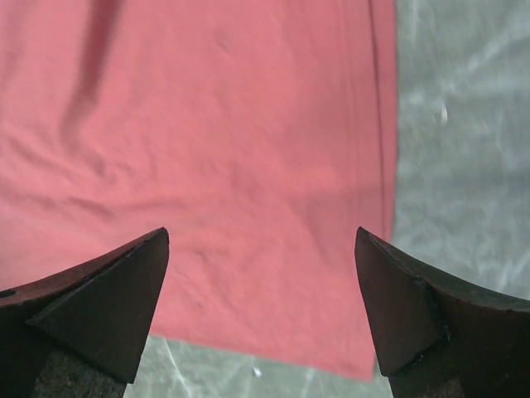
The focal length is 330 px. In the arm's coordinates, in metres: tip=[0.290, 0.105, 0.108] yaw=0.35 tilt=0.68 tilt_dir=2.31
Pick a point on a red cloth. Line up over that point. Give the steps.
Red cloth: at (230, 123)
Where the gripper would land: (306, 189)
Offset right in the picture ≈ -0.059 m
Offset up in the picture ≈ 0.047 m
Picture right, in the arm's axes = (cos(yaw), sin(yaw)) = (cos(0.35), sin(0.35)) = (0.939, 0.343)
Picture up, in the arm's axes = (-sin(yaw), cos(yaw)) = (-0.343, 0.939)
Move = offset right · picture right + offset up · picture up = -0.059 · (0.939, 0.343) + 0.047 · (-0.343, 0.939) = (-0.072, 0.024) m
Goal = tip + move = (0.290, 0.105) + (-0.072, 0.024) = (0.218, 0.129) m
Distance to move = √((-0.072)² + 0.024²) = 0.076 m
Lined up to begin with (within 0.02 m)? 0.076 ≥ 0.02, so no
